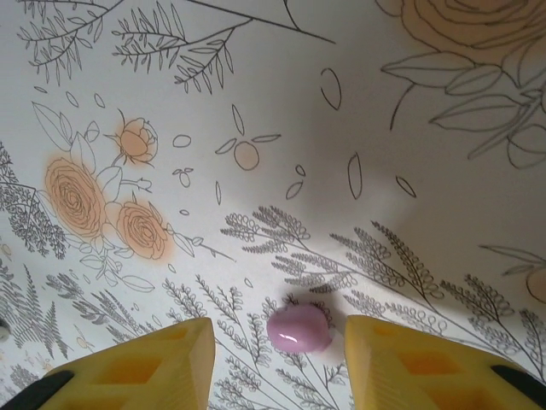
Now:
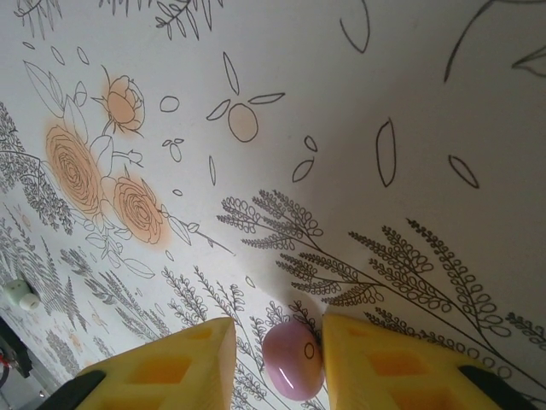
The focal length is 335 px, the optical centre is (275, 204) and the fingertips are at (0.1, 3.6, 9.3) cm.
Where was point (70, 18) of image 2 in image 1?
[90, 71]
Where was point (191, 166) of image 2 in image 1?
[199, 190]
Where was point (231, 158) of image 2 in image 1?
[235, 183]
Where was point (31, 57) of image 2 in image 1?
[42, 99]
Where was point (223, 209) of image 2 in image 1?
[227, 224]
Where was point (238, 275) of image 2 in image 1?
[238, 278]
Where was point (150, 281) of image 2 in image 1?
[149, 295]
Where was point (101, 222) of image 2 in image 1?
[101, 244]
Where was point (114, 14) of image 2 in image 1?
[136, 71]
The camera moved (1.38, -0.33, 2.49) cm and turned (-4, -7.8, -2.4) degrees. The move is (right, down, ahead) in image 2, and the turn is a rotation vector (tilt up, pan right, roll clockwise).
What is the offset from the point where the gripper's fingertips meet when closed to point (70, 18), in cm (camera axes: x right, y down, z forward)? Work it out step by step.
Match in image 1: (90, 71)
Lens distortion: small
Without the rotation = (90, 71) rotated by (4, 7.8, 2.4) degrees = (147, 46)
Parallax in x = 147 - 70 = 77 px
Pixels from centre = 147 - 275 = -128 px
Depth = (focal length * move right - pixels from centre * move ahead) / parallax = (335 * 1.38 - (-128) * 2.49) / 77 = (462.3 - (-318.72)) / 77 = 781.02 / 77 = 10.1 cm
Right of the camera: about -6.3 cm
Down from the camera: about -5.7 cm
From the fingertips = (right, down, depth) - fingertips = (-6.3, -5.7, 10.1) - (0.1, 3.6, 9.3) = (-6.4, -9.3, 0.8) cm
Would closing now pinch that exact spot? no
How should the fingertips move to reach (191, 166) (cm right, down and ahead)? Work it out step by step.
Match in image 1: (199, 190)
Lens distortion: small
Without the rotation = (199, 190) rotated by (4, 7.8, 2.4) degrees = (247, 165)
Parallax in x = 247 - 191 = 56 px
Pixels from centre = 247 - 275 = -28 px
Depth = (focal length * move right - pixels from centre * move ahead) / parallax = (335 * 1.38 - (-28) * 2.49) / 56 = (462.3 - (-69.72)) / 56 = 532.02 / 56 = 9.5 cm
Right of the camera = (x - centre x) * depth / focal length = (191 - 275) * 9.5 / 335 = -2.4 cm
Down from the camera = (y - centre y) * depth / focal length = (166 - 204) * 9.5 / 335 = -1.1 cm
From the fingertips = (right, down, depth) - fingertips = (-2.4, -1.1, 9.5) - (0.1, 3.6, 9.3) = (-2.5, -4.7, 0.2) cm
Would closing now pinch that exact spot? no
